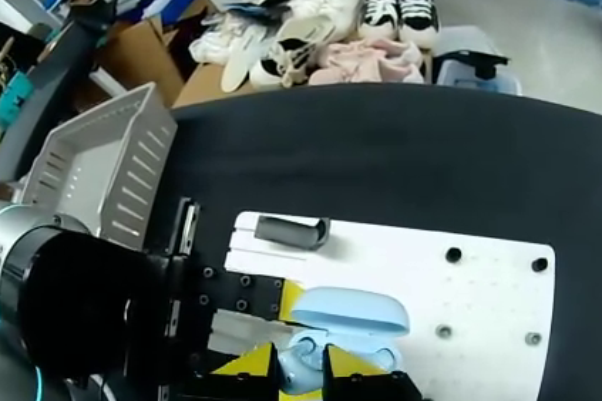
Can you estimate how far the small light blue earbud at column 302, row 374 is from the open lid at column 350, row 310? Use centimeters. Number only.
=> 3.0
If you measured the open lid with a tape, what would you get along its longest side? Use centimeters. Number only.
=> 4.3
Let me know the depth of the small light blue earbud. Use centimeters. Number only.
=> 10.0
